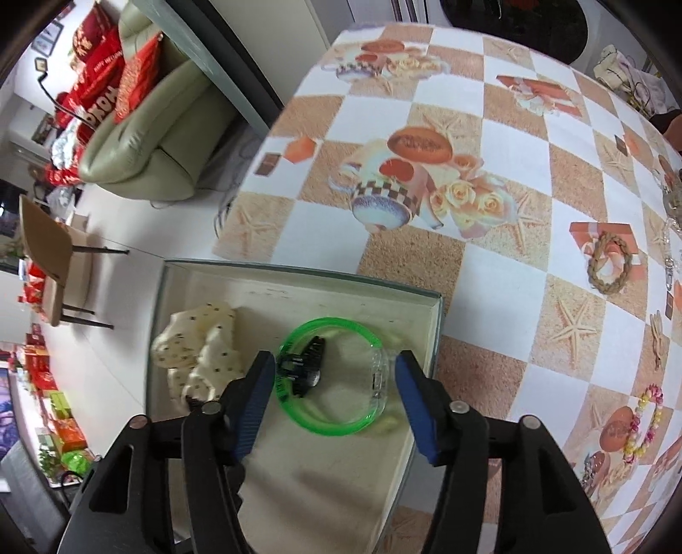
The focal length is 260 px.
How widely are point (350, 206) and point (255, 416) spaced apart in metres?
0.155

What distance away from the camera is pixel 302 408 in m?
0.163

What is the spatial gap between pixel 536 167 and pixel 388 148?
12.9 cm

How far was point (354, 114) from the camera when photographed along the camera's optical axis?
0.202 metres

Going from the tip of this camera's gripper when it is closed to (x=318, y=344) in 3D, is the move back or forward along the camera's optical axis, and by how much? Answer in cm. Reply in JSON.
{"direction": "forward", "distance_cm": 3.8}

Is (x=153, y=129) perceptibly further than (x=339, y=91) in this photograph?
Yes

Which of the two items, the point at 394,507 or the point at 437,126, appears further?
the point at 437,126

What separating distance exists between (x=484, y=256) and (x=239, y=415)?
16.7 cm

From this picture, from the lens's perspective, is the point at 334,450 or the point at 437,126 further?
the point at 437,126

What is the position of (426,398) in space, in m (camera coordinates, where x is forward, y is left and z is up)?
(0.083, -0.033, -0.038)

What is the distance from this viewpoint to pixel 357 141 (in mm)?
196

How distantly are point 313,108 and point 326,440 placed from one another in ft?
0.954

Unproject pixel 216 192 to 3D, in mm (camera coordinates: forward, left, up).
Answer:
(993, 504, 424)

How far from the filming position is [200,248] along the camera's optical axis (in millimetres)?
965

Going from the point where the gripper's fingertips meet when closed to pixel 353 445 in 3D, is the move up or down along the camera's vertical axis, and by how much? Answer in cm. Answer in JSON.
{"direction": "down", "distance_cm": 6.7}

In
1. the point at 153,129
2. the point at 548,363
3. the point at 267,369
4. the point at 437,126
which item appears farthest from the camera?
the point at 153,129

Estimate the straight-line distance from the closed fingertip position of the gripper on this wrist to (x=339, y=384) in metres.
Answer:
0.042

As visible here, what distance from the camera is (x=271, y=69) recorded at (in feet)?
2.039

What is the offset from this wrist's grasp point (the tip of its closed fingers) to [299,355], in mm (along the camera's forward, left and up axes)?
(37, 24, -5)

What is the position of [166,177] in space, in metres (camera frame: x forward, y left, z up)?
(0.695, 0.565, 0.384)

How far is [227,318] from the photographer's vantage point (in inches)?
6.92

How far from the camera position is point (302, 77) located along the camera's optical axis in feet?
2.131

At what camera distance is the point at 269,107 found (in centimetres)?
77.3

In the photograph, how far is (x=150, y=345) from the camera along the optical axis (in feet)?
0.587

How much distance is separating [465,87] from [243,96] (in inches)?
30.74

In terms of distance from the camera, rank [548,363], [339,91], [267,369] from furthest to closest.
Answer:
[339,91], [548,363], [267,369]

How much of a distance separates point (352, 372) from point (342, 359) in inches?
0.41
